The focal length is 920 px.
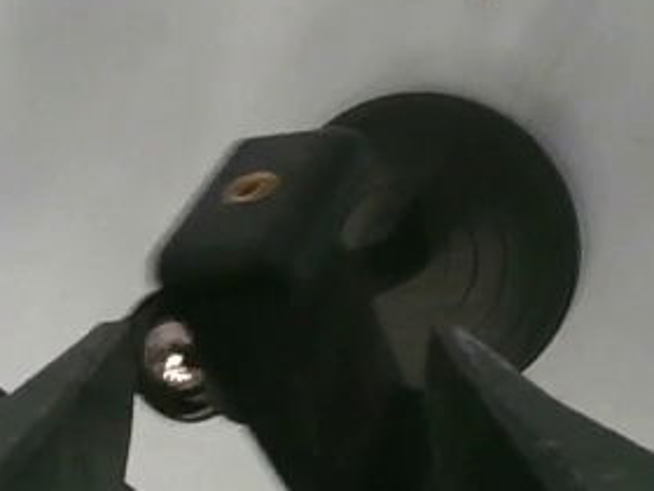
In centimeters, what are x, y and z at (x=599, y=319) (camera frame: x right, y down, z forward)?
(9.3, 2.5, 31.8)

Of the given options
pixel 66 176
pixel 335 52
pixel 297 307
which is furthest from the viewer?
pixel 66 176

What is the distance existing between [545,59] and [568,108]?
0.061ft

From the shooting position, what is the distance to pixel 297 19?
34.5 cm

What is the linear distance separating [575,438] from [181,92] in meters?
0.295

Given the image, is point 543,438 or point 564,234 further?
point 564,234

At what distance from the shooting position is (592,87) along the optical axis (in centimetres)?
31.1

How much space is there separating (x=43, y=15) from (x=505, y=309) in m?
0.229

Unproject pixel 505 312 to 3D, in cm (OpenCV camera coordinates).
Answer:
(6.1, 2.3, 31.9)

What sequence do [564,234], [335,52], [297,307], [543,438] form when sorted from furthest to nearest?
[335,52]
[564,234]
[297,307]
[543,438]

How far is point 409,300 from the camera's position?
329 millimetres

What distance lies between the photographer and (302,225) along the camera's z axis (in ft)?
0.452

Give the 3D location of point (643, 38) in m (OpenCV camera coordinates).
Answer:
(0.104, -0.068, 0.303)

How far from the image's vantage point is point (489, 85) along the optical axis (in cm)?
32.3

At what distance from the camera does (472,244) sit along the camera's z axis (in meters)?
0.318

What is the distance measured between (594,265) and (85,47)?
0.222 metres

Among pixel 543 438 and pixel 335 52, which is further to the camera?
pixel 335 52

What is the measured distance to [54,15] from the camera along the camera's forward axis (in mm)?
383

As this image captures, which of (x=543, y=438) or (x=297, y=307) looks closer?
(x=543, y=438)

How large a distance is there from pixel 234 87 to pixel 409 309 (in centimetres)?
11.1

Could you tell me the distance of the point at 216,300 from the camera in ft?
0.454

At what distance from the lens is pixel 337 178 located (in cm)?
14.6

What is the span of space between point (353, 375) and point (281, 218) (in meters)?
0.038
